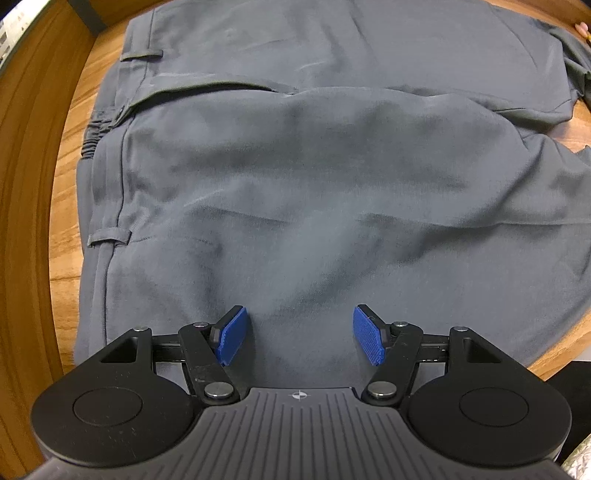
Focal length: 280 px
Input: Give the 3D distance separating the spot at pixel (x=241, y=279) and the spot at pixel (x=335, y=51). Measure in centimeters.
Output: 22.4 cm
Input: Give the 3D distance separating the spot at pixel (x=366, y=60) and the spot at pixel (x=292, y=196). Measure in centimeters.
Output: 15.8 cm
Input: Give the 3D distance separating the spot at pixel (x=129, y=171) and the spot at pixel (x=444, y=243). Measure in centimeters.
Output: 24.1 cm
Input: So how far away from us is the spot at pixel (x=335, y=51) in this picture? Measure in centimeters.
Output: 21.8 cm
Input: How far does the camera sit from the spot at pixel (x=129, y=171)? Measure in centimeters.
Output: 19.3 cm
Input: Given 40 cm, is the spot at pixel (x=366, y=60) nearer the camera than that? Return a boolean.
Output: true
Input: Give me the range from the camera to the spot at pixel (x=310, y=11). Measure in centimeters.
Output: 23.2 cm
